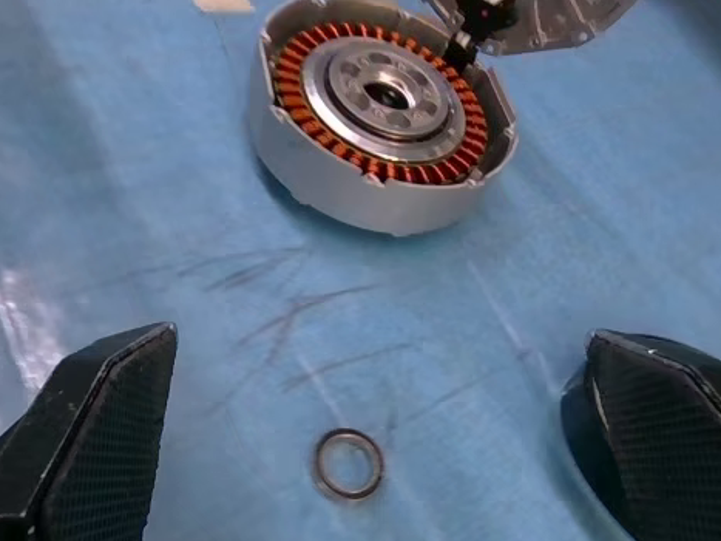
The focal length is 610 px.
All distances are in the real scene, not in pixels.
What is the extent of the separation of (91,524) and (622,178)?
10.45 inches

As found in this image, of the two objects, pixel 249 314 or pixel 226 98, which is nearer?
pixel 249 314

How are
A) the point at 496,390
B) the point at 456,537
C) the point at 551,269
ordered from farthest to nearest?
1. the point at 551,269
2. the point at 496,390
3. the point at 456,537

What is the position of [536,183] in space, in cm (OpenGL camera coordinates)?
(7.2, 3.6, -25.5)

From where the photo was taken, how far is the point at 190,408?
15.6 cm

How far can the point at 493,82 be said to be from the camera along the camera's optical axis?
21.7cm

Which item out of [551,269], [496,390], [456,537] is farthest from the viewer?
[551,269]

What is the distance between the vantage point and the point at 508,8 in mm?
204

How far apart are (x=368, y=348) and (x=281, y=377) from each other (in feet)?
0.096

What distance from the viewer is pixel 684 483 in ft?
0.261

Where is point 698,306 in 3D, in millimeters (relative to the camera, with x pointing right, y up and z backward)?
(131, -14, -243)

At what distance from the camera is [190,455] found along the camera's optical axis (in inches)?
5.87

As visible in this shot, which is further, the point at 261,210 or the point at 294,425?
the point at 261,210

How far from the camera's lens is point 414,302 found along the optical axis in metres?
0.199

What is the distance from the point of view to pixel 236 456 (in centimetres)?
15.3

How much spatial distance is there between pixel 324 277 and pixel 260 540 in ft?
0.265

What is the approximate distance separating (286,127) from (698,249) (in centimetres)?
18.7

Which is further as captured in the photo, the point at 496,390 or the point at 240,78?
the point at 240,78

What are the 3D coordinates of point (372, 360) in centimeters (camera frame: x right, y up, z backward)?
(0.4, -2.7, -18.2)

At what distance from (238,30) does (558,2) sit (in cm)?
12.5

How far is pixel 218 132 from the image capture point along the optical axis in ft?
0.699

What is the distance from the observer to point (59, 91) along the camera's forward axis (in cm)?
20.0

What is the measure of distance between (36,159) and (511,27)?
0.161 m
